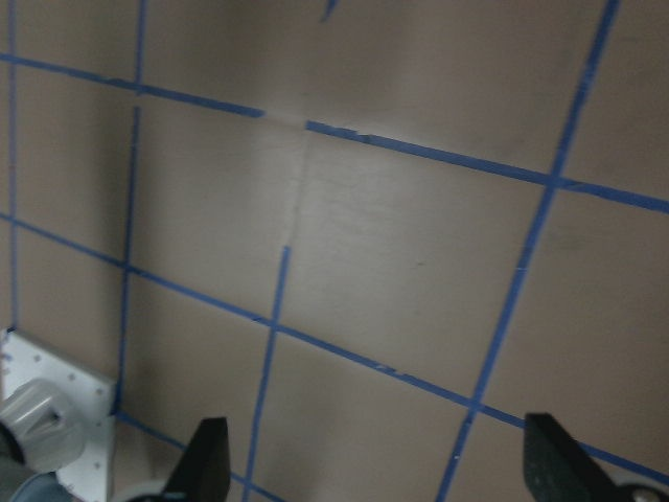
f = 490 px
<question>Measure the point at [551, 335] to the point at [143, 201], straight line.
(A) 505 millimetres
(B) 246 millimetres
(C) 58 millimetres
(D) 120 millimetres</question>
<answer>A</answer>
<question>What is the distance between the camera and the point at [411, 418]?
(A) 259 millimetres
(B) 124 millimetres
(C) 540 millimetres</question>
<answer>C</answer>
<question>distance from camera to the point at [143, 201]?
(A) 131 millimetres
(B) 1384 millimetres
(C) 287 millimetres
(D) 630 millimetres</question>
<answer>D</answer>
<question>how far between the point at [411, 418] and the point at [268, 363]
(A) 88 millimetres
(B) 187 millimetres</question>
<answer>B</answer>
<question>Looking at this photo, what's the depth of the point at [529, 371]?
(A) 170 millimetres
(B) 239 millimetres
(C) 474 millimetres
(D) 337 millimetres</question>
<answer>C</answer>
